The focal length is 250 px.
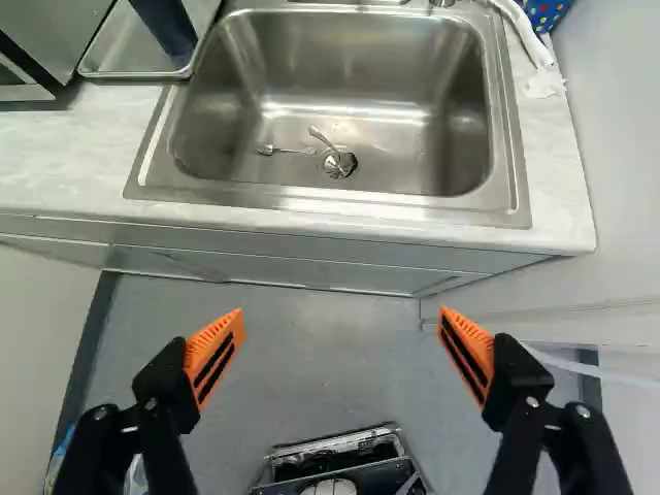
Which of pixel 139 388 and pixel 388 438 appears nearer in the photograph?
pixel 139 388

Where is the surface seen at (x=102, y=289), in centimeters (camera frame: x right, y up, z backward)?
(-106.2, -14.0, -109.3)

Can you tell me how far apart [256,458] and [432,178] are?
1.196m

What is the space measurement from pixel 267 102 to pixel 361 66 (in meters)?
0.247

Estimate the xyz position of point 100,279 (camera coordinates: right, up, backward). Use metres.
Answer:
(-1.061, -0.098, -1.082)

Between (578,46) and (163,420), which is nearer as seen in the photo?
(163,420)

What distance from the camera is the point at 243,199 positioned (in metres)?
0.374

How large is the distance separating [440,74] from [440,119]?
88mm

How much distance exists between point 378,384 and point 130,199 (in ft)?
3.404

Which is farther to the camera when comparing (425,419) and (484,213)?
(425,419)

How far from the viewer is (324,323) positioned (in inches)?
43.43

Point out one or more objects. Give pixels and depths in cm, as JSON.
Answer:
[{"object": "dark cup", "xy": [165, 23], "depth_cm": 38.0}, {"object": "sink", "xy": [413, 155], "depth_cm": 59.4}, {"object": "tray", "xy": [129, 50], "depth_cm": 45.1}]

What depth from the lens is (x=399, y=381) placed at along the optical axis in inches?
41.05

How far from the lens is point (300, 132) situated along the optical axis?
0.621m

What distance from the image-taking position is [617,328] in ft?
0.946

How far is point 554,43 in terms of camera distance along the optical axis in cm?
44.0

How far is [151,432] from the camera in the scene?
0.093 metres

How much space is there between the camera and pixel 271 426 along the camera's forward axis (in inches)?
39.46
